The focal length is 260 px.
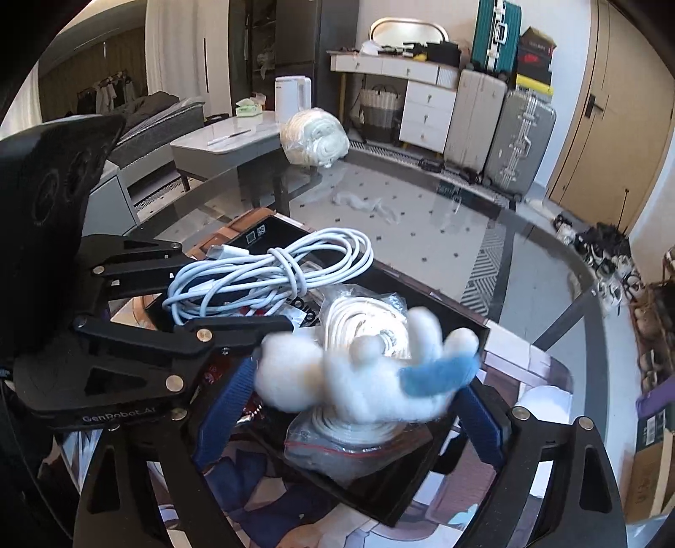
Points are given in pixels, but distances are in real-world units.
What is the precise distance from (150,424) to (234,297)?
0.085 m

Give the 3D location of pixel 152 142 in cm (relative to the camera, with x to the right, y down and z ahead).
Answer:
(-127.0, -96.1, 107.6)

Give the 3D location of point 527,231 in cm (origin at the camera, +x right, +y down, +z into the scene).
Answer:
(31.2, -10.7, 37.1)

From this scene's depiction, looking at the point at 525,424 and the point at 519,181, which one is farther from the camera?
the point at 519,181

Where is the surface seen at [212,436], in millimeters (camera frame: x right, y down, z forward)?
(-43, 45, 63)

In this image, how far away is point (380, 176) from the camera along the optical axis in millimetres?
421

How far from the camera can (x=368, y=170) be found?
43.2 cm

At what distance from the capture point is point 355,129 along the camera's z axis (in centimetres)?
200.0

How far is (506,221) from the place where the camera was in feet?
1.240

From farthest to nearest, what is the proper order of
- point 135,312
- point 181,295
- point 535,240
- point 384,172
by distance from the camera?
point 384,172 → point 535,240 → point 135,312 → point 181,295

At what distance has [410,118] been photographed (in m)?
1.493

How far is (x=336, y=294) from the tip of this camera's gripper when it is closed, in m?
0.043

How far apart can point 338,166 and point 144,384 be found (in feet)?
1.492

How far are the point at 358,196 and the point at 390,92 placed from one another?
172.4 cm

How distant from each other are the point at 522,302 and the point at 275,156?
50.4cm

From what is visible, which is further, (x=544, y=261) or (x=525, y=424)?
(x=544, y=261)

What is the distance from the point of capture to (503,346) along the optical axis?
21.3 cm

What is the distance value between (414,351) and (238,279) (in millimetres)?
91

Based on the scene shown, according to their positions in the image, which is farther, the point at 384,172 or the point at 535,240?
the point at 384,172

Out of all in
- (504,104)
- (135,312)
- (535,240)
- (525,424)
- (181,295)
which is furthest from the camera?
(504,104)

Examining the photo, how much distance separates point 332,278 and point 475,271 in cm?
21.0

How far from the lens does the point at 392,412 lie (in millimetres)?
87

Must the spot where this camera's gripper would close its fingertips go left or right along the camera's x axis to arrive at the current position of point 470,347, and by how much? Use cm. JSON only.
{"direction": "right", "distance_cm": 4.4}

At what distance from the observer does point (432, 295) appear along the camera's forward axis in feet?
0.488

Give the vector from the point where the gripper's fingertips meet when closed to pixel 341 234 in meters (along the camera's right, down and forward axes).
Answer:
(-0.007, -0.074, 0.037)

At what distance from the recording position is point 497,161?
4.393 feet

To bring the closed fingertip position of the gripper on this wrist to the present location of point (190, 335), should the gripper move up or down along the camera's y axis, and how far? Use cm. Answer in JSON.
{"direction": "up", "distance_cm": 1.9}
